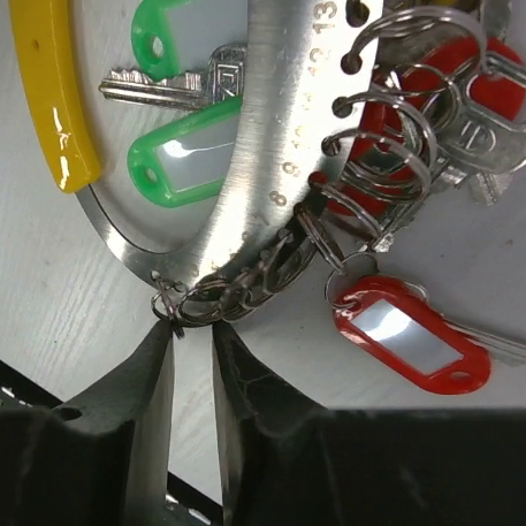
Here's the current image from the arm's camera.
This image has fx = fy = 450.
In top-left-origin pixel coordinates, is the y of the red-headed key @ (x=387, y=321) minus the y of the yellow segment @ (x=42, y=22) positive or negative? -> positive
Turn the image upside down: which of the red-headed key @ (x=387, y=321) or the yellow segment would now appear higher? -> the red-headed key
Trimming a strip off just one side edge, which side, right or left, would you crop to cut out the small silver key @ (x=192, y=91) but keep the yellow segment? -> right
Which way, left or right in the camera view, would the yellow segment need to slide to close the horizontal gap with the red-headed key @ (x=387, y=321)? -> right
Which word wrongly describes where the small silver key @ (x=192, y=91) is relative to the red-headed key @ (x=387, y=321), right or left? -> right
